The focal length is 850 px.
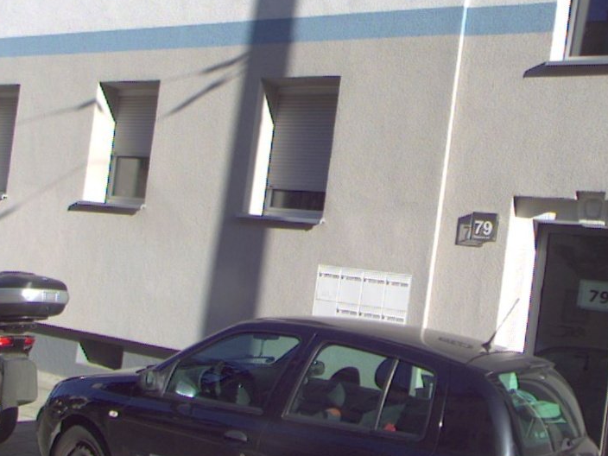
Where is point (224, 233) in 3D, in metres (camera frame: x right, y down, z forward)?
(-0.88, 0.07, 9.51)

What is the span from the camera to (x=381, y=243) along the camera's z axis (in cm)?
846

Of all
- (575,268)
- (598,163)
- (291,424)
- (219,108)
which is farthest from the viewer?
(219,108)

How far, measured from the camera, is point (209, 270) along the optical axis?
9547mm

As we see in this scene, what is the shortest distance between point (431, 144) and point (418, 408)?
3.37 m

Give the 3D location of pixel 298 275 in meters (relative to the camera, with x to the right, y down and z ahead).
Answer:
(-0.05, 0.48, 8.94)

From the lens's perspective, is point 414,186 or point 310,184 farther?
point 310,184

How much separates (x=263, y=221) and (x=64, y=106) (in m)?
3.57

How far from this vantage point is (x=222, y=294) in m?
9.41

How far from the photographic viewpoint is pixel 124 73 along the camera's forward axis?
1069 centimetres

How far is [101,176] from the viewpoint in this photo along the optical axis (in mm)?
11033

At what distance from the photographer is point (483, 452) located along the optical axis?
4.03m

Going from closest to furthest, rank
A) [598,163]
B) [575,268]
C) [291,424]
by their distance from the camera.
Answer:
[291,424], [598,163], [575,268]

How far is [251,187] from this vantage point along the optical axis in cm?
948

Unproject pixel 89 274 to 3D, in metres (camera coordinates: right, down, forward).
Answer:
(-2.65, 0.56, 10.61)

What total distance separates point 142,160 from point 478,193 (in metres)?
4.93

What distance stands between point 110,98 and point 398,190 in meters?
4.49

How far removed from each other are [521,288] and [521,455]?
4024 millimetres

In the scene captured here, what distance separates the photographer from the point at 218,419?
4.77 m

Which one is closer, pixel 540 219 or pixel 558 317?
pixel 540 219

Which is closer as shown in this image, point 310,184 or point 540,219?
point 540,219

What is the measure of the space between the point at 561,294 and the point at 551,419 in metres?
5.02

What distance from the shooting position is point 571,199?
7.55 m
